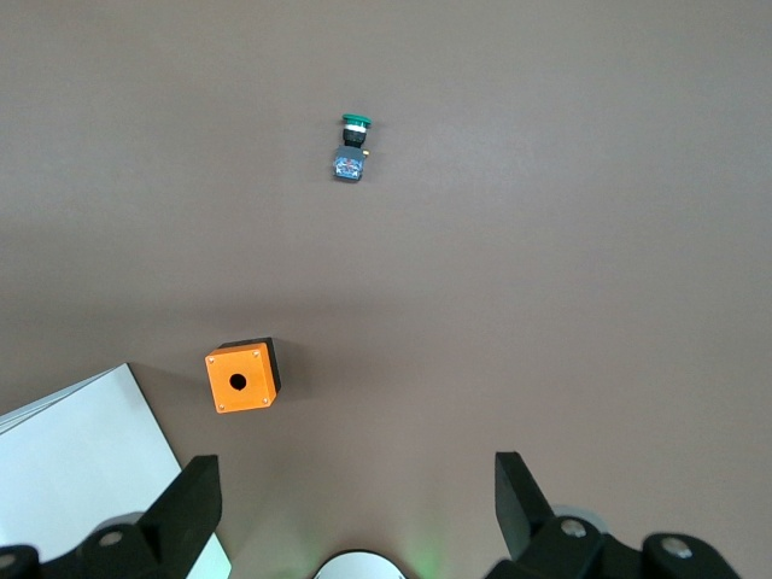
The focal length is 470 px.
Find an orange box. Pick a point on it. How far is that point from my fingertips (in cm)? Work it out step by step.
Where the fingertips would meet: at (358, 461), depth ≈ 16.4 cm
Orange box: at (243, 368), depth ≈ 59.3 cm
Ahead = object depth - fingertip depth = 59.3 - 16.4 = 42.9 cm
Right of the fingertips ≈ -17.5 cm
Down from the fingertips ≈ 3.8 cm
Distance = √(ahead² + right² + down²) = √(42.9² + (-17.5)² + 3.8²) = 46.5 cm
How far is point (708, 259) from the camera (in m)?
0.63
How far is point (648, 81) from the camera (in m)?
0.59
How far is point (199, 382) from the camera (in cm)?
66.1
